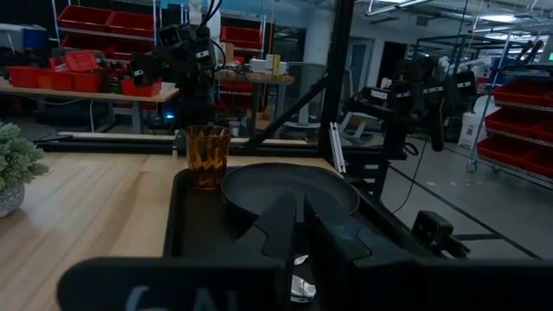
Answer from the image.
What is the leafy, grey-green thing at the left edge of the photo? A small potted plant
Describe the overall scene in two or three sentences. A black gripper reaches over a light wooden table, where a dark tray holds a round black plate or pan and an amber drinking glass. A small potted plant sits at the left, and black robotic arms stand beyond the table. The background is a workshop-like room with shelves of red bins, workbenches and ceiling lights.
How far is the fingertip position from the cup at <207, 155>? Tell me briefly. approx 17.7 in
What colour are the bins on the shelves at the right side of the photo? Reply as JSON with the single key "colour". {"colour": "red"}
